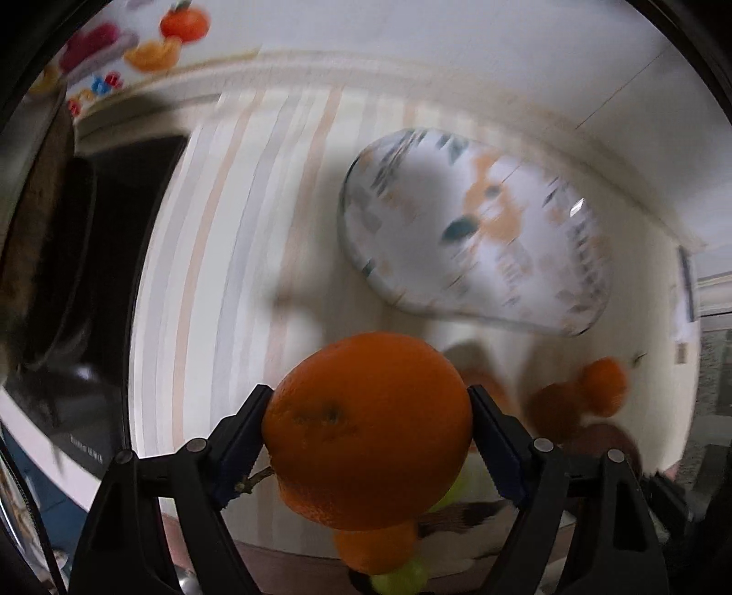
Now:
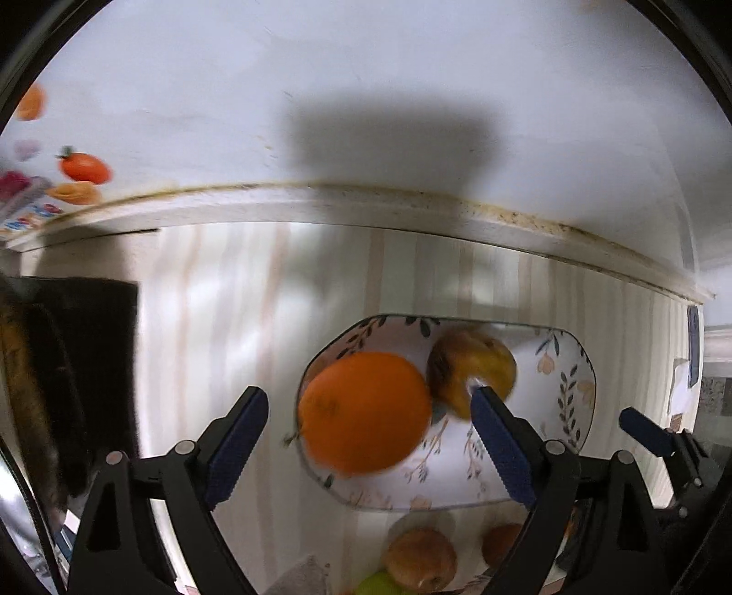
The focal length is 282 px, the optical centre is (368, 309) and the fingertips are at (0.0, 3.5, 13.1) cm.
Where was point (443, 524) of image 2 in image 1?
[488, 351]
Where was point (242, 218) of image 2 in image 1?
[304, 80]
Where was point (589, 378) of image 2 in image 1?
[599, 235]
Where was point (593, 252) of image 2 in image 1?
[581, 147]
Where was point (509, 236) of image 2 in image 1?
[511, 121]
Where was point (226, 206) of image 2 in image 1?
[293, 68]
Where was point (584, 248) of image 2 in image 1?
[573, 141]
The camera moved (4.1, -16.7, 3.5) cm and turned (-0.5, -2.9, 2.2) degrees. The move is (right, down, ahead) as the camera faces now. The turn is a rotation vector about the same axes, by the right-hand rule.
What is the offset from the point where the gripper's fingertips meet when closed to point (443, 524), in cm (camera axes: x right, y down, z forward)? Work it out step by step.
In image 1: (488, 351)
Lens distortion: too large to triangulate
Depth by eye: about 20.6 cm
Right of the camera: about 7.2 cm
Down from the camera: about 20.8 cm
Offset = (right, down, depth) - fingertips = (7.2, 20.8, 20.6) - (0.0, 3.5, 13.1) = (7.2, 17.3, 7.5) cm
Between the fingers? no
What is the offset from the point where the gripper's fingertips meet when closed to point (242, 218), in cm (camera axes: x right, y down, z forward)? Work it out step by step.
In image 1: (304, 80)
Lens distortion: too large to triangulate
Depth by eye: about 21.5 cm
Right of the camera: about -10.9 cm
Down from the camera: about -7.9 cm
Offset = (right, down, depth) - fingertips = (-10.9, -7.9, 21.5) - (0.0, 3.5, 13.1) = (-10.9, -11.4, 8.4) cm
Between the fingers? no
